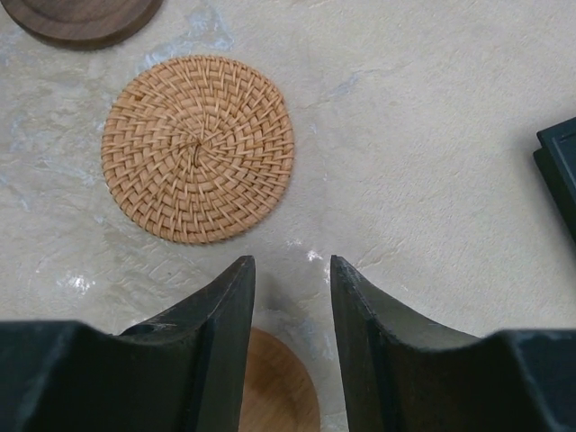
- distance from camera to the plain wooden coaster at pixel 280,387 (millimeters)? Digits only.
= 165
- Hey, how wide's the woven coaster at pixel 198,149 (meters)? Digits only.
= 0.097
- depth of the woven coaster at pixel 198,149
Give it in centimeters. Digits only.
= 17.7
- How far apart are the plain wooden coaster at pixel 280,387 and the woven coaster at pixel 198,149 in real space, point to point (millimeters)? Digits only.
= 122
